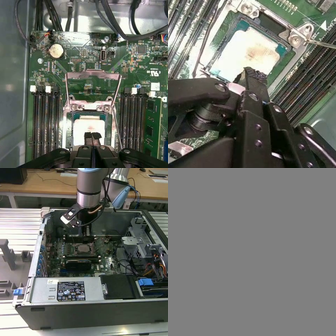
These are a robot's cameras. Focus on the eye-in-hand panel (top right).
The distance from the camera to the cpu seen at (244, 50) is 7.1 inches.
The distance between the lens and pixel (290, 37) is 7.1 inches.
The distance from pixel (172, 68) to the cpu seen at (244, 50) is 2.6 inches.
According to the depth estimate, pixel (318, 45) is 7.5 inches from the camera.
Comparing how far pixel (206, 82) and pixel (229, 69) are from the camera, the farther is pixel (229, 69).
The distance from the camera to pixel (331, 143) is 7.5 inches.
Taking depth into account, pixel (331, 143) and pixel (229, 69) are 4.2 inches apart.
